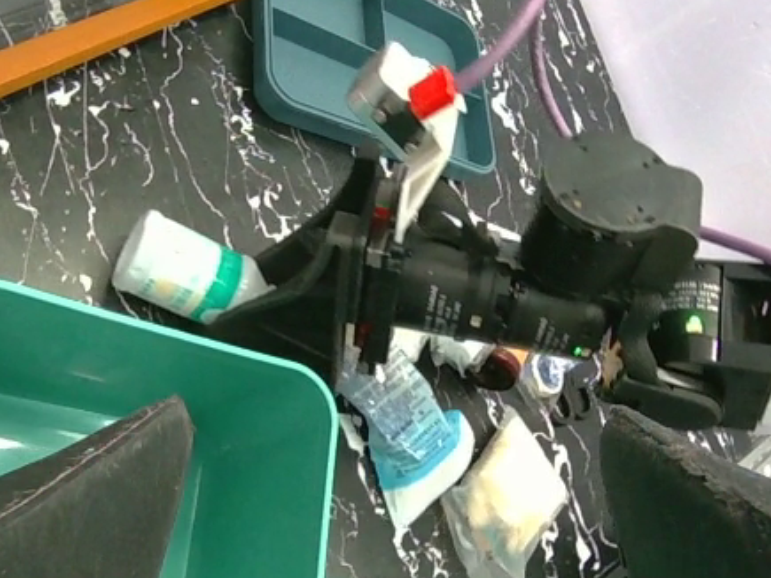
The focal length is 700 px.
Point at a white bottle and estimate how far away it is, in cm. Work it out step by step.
Position in the image: (169, 266)
Edge pixels: (174, 311), (210, 240)
Span in pixels = √((210 - 174)² + (311 - 240)²) = 80 px
Physical span ≈ 4.2 cm
Depth = focal length · physical span / span in pixels = 700 · 4.2 / 80 = 36.8 cm
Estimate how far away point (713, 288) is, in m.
0.34
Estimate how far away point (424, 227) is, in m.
0.34
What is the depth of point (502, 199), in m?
0.62
